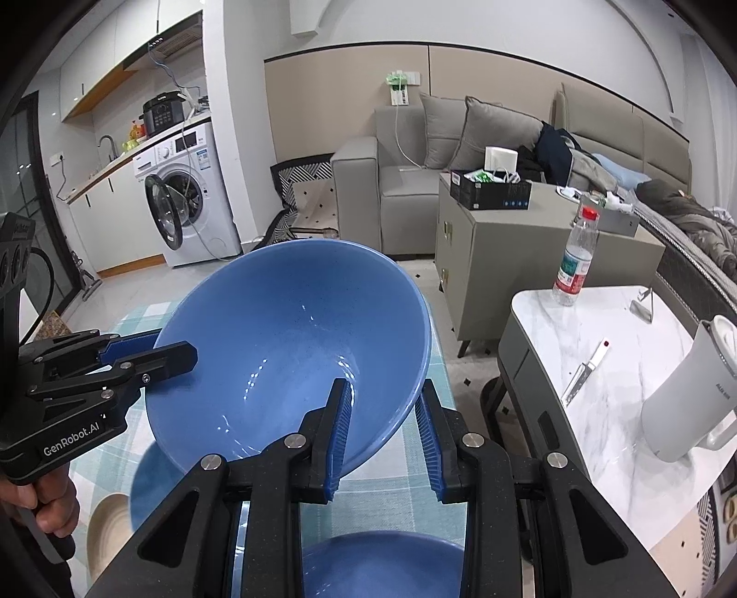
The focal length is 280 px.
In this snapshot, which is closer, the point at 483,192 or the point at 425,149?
the point at 483,192

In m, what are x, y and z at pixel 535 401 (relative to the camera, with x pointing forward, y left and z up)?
(0.465, -0.294, -0.159)

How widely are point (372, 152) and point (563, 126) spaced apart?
4.512ft

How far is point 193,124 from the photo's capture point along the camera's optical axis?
97.2 cm

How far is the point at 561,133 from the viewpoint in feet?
3.735

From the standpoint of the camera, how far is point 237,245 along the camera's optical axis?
1.490m

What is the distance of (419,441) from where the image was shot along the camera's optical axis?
0.275 m

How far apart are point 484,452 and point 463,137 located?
1.452 metres

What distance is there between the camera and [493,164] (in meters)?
0.721

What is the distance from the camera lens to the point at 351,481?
9.66 inches

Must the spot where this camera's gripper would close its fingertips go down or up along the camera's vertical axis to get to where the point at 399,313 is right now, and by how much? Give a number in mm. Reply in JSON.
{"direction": "up", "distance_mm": 39}

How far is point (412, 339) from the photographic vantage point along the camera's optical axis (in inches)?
5.61

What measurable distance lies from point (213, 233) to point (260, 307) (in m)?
1.555

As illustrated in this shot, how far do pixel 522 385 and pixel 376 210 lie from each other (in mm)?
929

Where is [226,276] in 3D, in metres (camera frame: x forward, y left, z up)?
(0.186, 0.115, 0.032)

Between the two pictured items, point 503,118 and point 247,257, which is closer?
point 247,257

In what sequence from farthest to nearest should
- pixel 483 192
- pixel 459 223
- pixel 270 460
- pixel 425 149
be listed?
1. pixel 425 149
2. pixel 459 223
3. pixel 483 192
4. pixel 270 460

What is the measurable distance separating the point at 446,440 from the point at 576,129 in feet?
7.138

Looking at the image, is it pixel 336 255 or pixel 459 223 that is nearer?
pixel 336 255

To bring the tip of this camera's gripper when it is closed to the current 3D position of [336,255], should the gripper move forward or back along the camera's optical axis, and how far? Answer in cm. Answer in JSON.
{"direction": "forward", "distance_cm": 6.0}

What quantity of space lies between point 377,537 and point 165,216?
6.044ft

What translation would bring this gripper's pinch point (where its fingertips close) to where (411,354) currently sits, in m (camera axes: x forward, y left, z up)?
(0.009, -0.014, 0.019)

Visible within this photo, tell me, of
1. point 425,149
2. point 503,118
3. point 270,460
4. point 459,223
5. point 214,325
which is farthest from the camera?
point 425,149

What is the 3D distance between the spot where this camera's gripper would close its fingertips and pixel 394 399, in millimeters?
8

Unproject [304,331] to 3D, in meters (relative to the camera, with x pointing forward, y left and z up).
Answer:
(0.214, 0.060, -0.010)

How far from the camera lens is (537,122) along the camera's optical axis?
39.71 inches

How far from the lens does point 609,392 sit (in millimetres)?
372
